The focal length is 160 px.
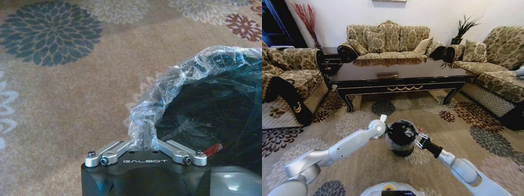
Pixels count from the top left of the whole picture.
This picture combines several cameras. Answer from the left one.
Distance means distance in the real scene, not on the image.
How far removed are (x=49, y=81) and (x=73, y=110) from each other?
0.139 metres

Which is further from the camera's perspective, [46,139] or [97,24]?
[97,24]

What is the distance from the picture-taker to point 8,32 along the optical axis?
0.599 m

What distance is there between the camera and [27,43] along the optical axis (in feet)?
1.933

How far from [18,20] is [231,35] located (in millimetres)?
960

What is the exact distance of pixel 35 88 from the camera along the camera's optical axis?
0.508m

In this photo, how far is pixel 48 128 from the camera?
0.455m

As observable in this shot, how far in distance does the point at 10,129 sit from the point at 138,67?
0.448 m

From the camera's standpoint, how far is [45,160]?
41.6cm

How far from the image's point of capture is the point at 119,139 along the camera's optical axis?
0.471m

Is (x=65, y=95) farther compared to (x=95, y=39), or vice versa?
(x=95, y=39)

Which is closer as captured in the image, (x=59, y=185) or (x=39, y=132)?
(x=59, y=185)

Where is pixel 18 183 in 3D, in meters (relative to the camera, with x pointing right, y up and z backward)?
(-0.272, -0.200, -0.384)

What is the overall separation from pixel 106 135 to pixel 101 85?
0.568ft

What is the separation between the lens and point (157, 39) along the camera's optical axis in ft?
2.304

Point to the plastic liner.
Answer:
[163, 98]

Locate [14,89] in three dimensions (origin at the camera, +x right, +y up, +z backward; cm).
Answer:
(-36.3, 3.2, -49.5)

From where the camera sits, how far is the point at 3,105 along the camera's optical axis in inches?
18.40
